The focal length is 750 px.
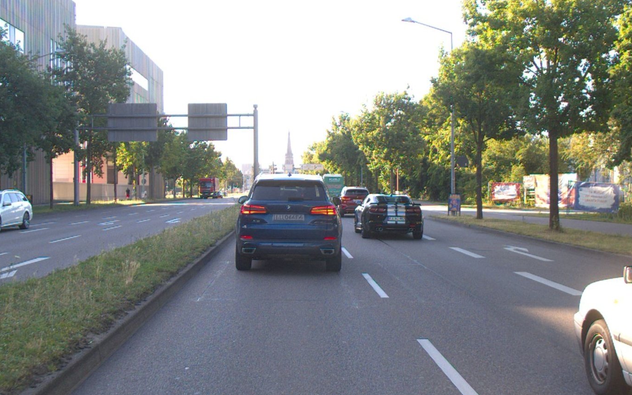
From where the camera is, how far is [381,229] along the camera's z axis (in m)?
22.1

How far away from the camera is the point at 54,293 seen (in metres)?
8.54

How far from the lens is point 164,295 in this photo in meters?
9.63

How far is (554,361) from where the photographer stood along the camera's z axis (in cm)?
683

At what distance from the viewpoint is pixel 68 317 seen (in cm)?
710

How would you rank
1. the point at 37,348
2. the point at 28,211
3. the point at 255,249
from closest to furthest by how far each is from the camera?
the point at 37,348
the point at 255,249
the point at 28,211

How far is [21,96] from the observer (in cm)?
4171

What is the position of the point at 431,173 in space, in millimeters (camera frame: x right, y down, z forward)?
(11807, -2317, 76137)

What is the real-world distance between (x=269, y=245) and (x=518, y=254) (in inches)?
310

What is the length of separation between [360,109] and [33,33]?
32043 millimetres

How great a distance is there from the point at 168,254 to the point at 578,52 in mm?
14842

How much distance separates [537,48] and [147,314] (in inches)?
842

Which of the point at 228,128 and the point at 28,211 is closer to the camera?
the point at 28,211

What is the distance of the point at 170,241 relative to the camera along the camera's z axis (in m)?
16.8

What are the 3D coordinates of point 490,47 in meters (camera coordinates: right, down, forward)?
(6.36, -5.21, 27.28)

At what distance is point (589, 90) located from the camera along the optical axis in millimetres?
23390

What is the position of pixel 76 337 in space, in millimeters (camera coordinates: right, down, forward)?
(-2089, 1164, 6500)

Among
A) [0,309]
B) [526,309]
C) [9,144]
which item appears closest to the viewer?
[0,309]

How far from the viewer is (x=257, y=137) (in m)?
61.5

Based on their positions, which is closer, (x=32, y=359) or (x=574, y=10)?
(x=32, y=359)

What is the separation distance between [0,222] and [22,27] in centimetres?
4605

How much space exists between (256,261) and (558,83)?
14748 millimetres
